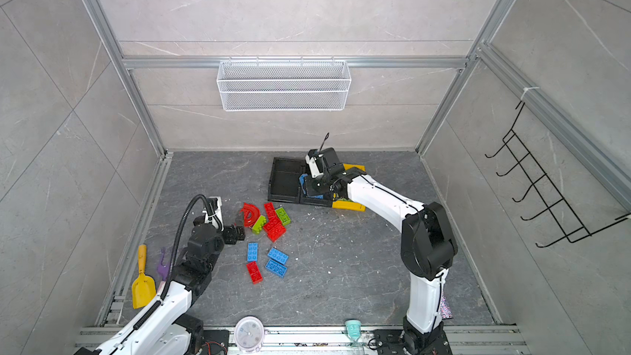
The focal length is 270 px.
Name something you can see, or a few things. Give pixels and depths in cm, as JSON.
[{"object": "blue lego", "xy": [273, 254], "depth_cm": 90.5}, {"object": "blue lego", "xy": [278, 268], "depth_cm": 87.0}, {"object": "green lego", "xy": [285, 219], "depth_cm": 99.1}, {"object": "red lego brick", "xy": [254, 272], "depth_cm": 86.5}, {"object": "green lego beside arch", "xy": [260, 222], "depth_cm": 96.9}, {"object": "black wire hook rack", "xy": [543, 186], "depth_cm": 70.7}]
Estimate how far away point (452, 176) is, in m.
1.091
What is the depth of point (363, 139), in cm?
123.1
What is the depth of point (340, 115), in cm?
113.1
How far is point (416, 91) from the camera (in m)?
1.044
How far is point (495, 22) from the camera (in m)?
0.831
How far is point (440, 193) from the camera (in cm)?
114.5
